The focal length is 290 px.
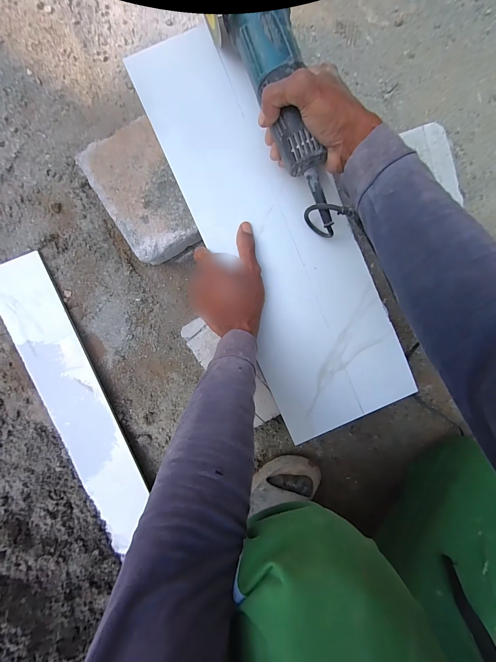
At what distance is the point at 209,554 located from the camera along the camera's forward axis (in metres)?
0.207

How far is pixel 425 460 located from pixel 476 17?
2.650 feet

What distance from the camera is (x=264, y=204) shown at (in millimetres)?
421

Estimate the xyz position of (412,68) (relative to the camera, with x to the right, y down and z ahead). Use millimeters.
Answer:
(285, -456, 503)

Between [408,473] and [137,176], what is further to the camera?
[408,473]

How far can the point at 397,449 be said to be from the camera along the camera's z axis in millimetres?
579

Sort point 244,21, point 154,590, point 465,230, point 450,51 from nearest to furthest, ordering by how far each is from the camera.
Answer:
point 154,590
point 465,230
point 244,21
point 450,51

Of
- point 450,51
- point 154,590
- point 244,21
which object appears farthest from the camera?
point 450,51

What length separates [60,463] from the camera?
19.97 inches

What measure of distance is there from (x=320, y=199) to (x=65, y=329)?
0.449 m

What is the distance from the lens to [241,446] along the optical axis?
10.98 inches

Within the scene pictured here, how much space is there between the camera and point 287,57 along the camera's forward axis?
1.046 feet

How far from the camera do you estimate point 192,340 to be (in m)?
0.448

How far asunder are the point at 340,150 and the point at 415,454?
1.880 feet

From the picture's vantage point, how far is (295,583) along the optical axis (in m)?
0.178

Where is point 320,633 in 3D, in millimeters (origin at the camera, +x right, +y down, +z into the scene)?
(41, 168, 161)

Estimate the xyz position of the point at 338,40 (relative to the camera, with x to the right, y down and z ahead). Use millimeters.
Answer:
(154, -494, 492)

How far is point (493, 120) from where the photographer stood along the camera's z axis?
0.529 m

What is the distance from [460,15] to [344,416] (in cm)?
72.3

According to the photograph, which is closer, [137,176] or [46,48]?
[137,176]

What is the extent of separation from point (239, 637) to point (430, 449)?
1.714 feet

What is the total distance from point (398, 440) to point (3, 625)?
2.263 ft
